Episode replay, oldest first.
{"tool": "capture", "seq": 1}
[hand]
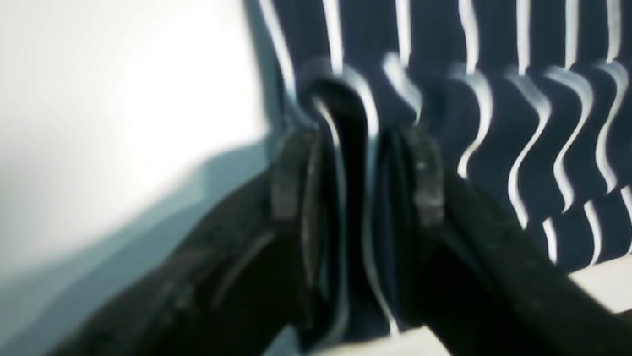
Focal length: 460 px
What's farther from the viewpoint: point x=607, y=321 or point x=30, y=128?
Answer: Point x=30, y=128.
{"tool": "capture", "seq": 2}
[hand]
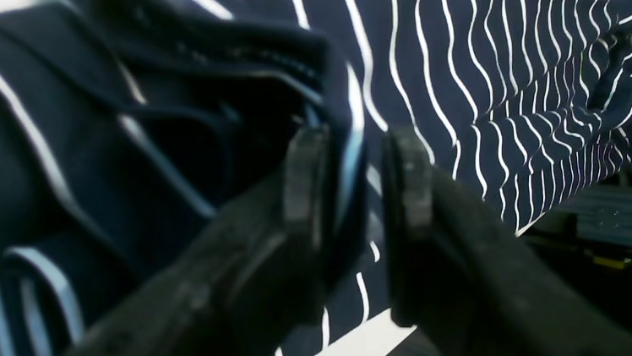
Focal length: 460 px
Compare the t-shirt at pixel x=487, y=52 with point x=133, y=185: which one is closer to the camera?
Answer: Point x=133, y=185.
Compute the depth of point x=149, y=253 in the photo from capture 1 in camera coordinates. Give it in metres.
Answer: 0.125 metres.
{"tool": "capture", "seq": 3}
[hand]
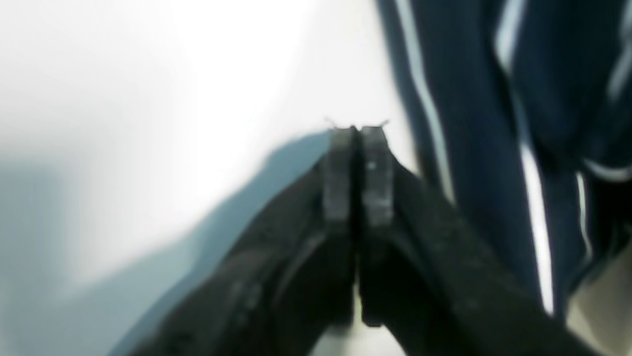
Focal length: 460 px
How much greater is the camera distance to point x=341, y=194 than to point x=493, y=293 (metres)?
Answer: 0.027 metres.
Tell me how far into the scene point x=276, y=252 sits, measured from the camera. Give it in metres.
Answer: 0.080 metres.
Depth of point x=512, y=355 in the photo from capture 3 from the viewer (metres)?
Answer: 0.055 metres.
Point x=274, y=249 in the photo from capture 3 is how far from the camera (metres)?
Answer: 0.080 metres.
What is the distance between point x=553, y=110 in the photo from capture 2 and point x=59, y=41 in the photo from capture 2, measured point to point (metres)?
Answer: 0.357 metres.
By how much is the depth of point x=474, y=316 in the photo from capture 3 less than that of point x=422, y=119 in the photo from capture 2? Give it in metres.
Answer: 0.176 metres.
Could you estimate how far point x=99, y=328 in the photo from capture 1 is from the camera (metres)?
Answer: 0.065 metres.
